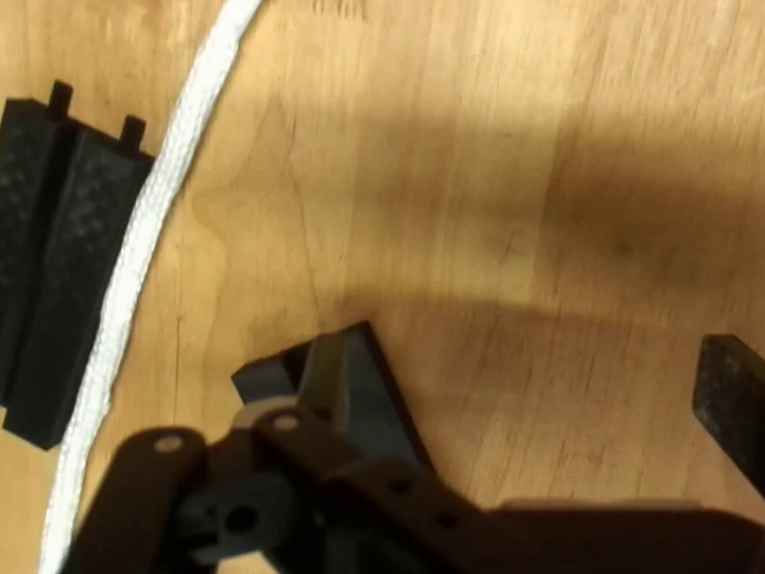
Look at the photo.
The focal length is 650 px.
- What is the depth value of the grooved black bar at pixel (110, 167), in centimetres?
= 27.6
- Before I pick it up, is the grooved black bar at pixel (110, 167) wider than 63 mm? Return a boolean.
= False
